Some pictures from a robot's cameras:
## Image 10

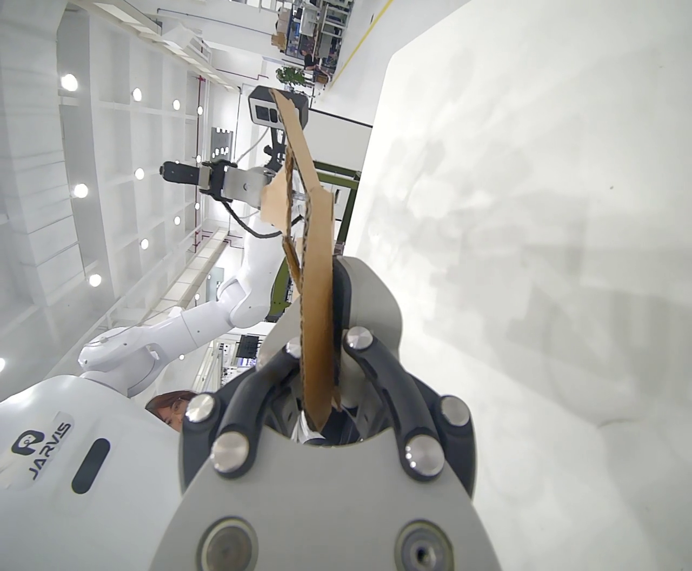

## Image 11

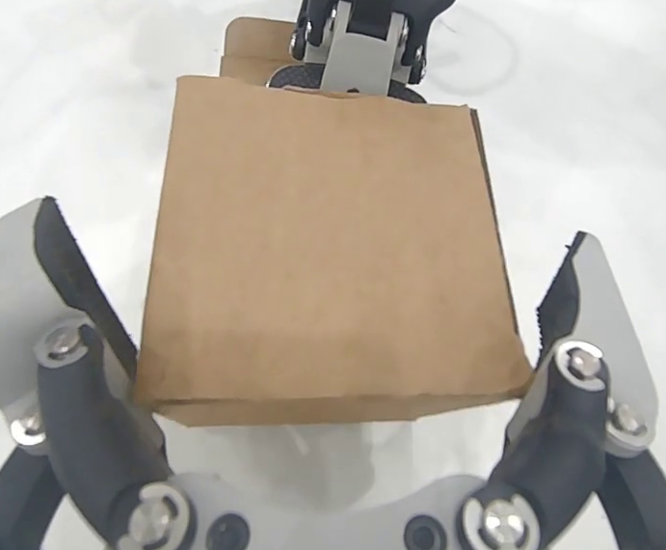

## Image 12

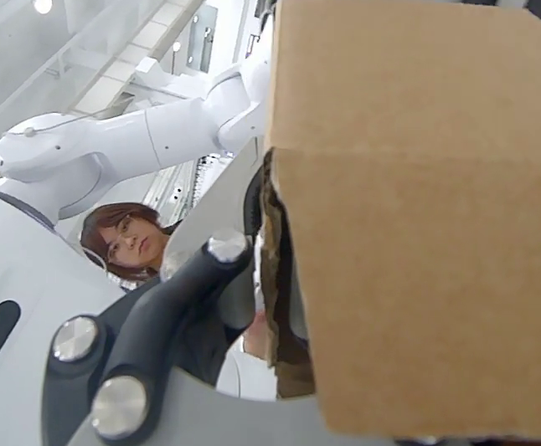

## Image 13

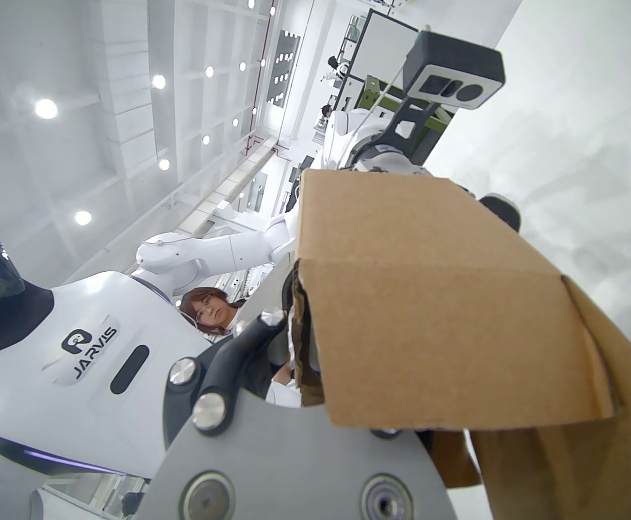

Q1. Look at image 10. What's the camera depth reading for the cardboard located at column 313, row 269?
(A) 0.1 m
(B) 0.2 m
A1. A

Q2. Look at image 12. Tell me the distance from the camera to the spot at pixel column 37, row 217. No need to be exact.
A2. 0.5 m

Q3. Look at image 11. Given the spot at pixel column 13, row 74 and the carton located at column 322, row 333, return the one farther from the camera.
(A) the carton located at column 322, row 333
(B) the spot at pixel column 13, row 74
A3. B

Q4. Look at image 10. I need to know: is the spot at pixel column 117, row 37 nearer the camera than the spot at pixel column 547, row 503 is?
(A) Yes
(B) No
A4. B

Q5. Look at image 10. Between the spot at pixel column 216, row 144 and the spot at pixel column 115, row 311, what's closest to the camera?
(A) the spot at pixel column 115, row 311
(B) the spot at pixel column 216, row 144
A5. A

